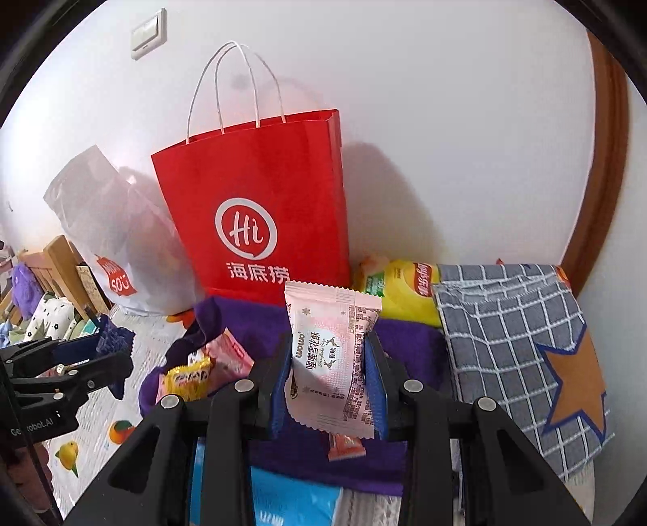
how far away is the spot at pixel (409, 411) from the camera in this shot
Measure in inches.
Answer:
2.7
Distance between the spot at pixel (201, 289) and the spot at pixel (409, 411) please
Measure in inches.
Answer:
15.9
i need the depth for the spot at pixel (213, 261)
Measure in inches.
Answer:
12.7
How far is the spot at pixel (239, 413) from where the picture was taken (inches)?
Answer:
2.5
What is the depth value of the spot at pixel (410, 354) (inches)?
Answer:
11.2
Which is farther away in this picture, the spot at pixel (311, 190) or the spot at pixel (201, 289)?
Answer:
spot at pixel (201, 289)
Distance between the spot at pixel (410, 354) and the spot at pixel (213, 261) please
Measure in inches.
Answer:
11.4
